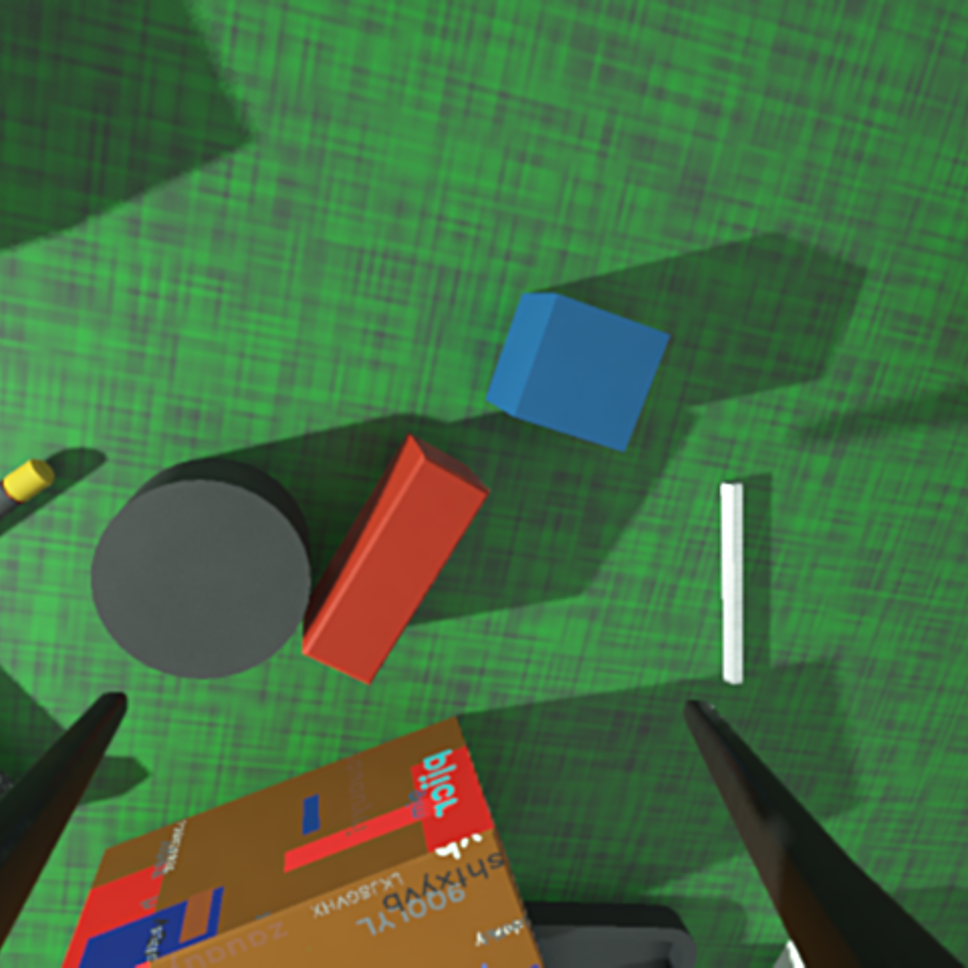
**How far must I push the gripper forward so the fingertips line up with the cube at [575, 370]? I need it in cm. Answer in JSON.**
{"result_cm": 6.1}

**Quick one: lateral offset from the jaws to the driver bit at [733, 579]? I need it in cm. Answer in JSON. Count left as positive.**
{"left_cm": -9.7}

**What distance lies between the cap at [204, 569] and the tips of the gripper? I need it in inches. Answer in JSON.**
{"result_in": 2.8}

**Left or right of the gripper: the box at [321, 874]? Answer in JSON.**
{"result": "left"}

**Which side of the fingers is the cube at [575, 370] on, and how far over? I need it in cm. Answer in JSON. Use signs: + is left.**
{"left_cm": -3.9}

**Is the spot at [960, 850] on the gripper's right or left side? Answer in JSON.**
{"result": "right"}

